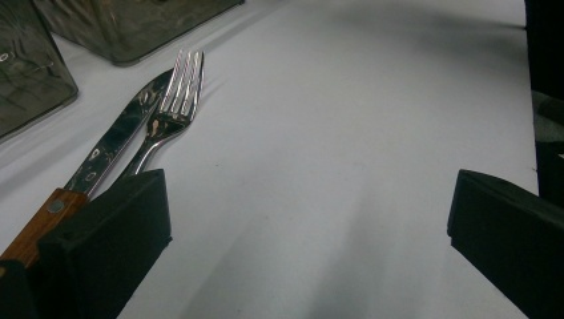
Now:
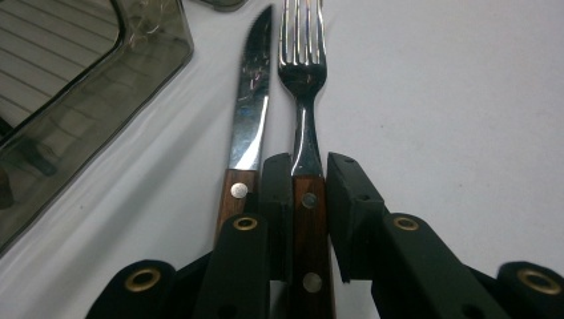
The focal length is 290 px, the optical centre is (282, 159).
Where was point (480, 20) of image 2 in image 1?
[333, 90]
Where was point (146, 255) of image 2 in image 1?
out of view
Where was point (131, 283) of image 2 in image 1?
on the gripper
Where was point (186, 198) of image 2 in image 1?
[17, 213]
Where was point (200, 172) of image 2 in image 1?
[40, 191]
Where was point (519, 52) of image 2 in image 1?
[356, 116]
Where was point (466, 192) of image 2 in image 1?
[269, 223]
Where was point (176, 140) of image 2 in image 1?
[31, 164]
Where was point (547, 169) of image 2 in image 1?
[346, 208]
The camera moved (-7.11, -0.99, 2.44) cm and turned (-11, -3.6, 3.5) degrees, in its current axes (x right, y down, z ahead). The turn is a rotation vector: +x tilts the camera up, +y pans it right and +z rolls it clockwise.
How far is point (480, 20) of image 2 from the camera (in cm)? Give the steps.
In image 1: (333, 90)
Lens distortion: small
With the camera's turn undone = (333, 90) rotated by (11, 3.6, -3.5) degrees = (350, 22)
Shift in x = 350 - 480 = -130 px
Pixels from centre = 350 - 282 = 68 px
Depth = (focal length × move right - pixels from centre × move ahead) / shift = (290 × (-7.11) - 68 × 2.44) / (-130) = (-2061.9 - 165.92) / (-130) = -2227.82 / (-130) = 17.1 cm
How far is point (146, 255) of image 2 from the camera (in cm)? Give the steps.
In image 1: out of view, so can't triangulate
Estimated depth ≈ 10.3 cm
